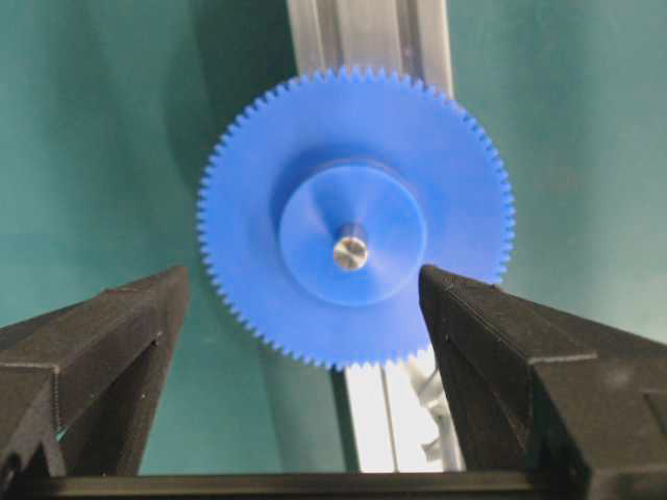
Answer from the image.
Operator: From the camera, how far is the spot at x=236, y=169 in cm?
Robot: 26.7 cm.
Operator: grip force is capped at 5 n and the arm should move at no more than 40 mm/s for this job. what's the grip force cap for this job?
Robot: the grip force is capped at 5 n.
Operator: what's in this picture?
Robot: a big blue gear with a raised round hub sits on a metal shaft over a silver rail, with two dark gripper fingers reaching in from below against a teal surface.
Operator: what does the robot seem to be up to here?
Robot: fitting or removing a gear
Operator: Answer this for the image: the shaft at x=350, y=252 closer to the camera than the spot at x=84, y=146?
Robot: Yes.
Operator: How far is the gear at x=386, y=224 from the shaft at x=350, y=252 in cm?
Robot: 2.0 cm.
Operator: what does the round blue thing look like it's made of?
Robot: blue plastic
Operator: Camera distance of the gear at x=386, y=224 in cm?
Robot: 26.1 cm.
